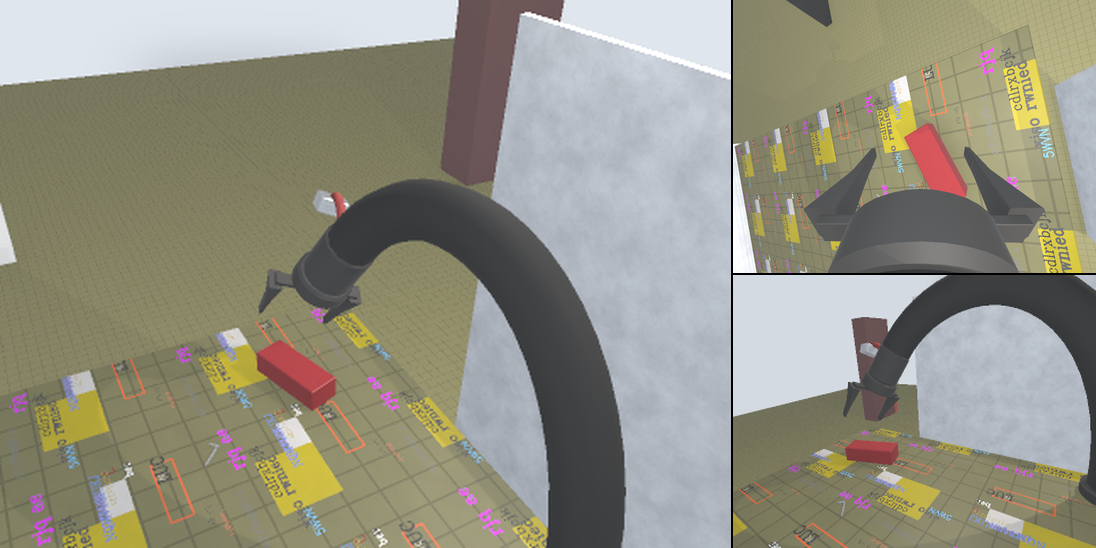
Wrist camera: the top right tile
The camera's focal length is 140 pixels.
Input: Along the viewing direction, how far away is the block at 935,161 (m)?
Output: Roughly 0.229 metres from the viewpoint.
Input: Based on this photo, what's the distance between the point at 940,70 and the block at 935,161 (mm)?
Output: I get 159 millimetres.
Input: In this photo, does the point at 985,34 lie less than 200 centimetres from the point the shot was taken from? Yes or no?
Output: yes
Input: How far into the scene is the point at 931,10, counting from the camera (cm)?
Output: 104.4 centimetres.
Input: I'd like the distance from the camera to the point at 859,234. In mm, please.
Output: It's roughly 54 millimetres from the lens.
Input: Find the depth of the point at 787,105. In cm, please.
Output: The camera is 184.5 centimetres from the point at 787,105.
